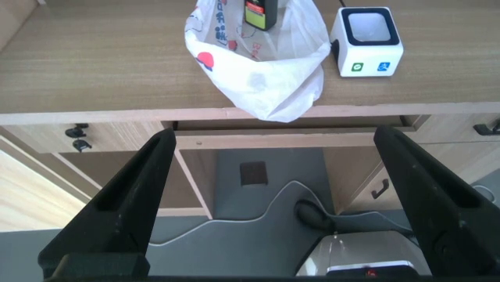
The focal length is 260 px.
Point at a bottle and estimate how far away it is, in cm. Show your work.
Location: (261, 19)
Opposite edges: (244, 15), (276, 15)
Size in pixels = 276 - 244 = 32 px
True size: about 6.4 cm
Depth = focal length * true size / size in pixels = 260 * 6.4 / 32 = 52.0 cm
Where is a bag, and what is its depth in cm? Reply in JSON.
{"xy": [261, 65], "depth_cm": 34.5}
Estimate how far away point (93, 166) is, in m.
0.700
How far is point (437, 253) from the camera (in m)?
0.087
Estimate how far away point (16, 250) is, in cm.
101.5
